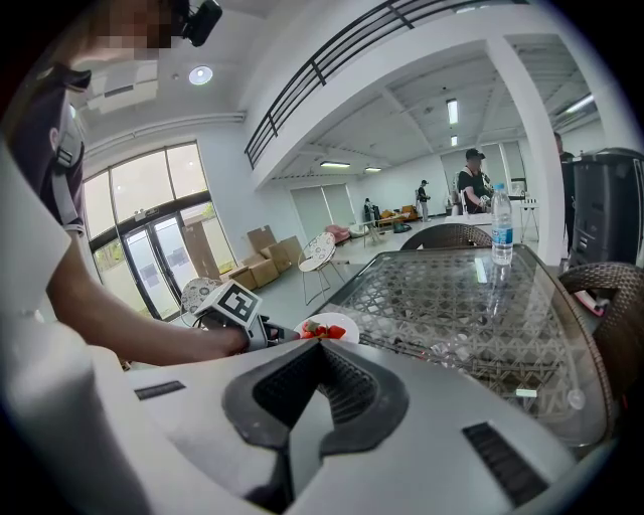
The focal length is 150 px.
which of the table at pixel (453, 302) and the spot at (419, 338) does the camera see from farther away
the table at pixel (453, 302)
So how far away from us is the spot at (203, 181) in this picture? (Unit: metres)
about 2.98 meters
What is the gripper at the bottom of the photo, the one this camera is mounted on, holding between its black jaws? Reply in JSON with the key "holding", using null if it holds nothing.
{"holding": null}
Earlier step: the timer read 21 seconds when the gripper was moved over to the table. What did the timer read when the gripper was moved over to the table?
21 seconds
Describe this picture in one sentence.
A wide-angle view from a gripper shows a glass-topped table with a water bottle and a white plate of red food on it, in a bright, high-ceilinged room with several people and some cardboard boxes.
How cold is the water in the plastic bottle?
The photo can't show the water's temperature, so I can't tell.
